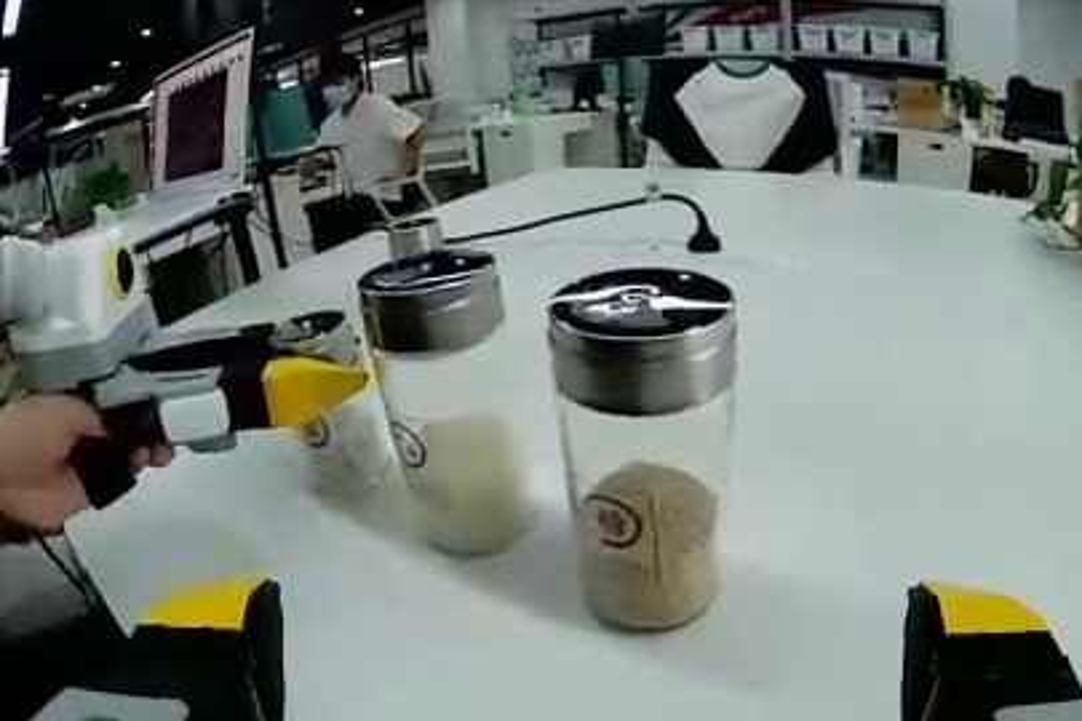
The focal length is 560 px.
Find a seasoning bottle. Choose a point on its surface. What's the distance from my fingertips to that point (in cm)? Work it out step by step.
Where the fingertips would meet: at (640, 567), depth ≈ 12.8 cm
Seasoning bottle: at (642, 337), depth ≈ 14.1 cm
Ahead = object depth - fingertip depth = 14.1 - 12.8 = 1.3 cm
Right of the fingertips ≈ 0.1 cm
Down from the fingertips ≈ -5.5 cm
Total distance = √(ahead² + right² + down²) = √(1.3² + 0.1² + (-5.5)²) = 5.7 cm
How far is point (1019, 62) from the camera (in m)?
3.286
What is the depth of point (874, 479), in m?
0.248
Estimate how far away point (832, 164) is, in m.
1.207
